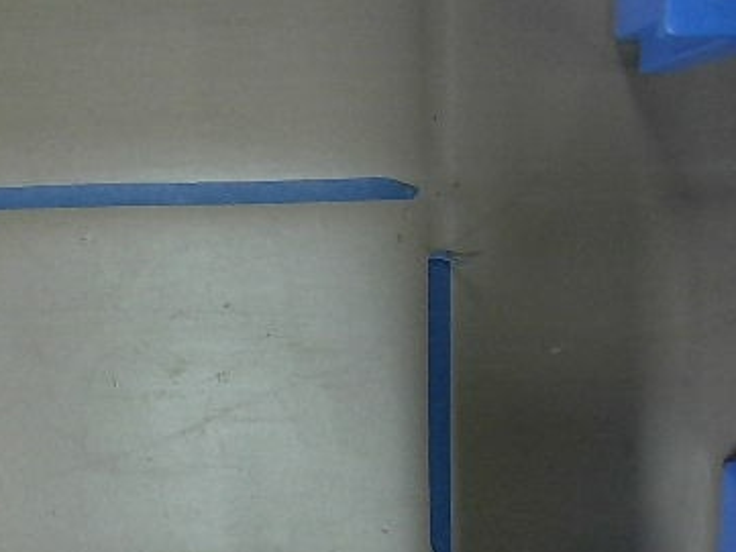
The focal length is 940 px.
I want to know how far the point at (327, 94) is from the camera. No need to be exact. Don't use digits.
forty centimetres
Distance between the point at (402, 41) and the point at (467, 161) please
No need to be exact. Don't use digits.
six centimetres
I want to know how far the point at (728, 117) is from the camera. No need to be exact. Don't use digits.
thirty-nine centimetres
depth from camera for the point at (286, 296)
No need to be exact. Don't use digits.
forty-one centimetres
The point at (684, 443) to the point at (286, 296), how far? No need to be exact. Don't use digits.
nineteen centimetres
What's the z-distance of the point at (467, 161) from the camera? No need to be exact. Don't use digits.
forty centimetres
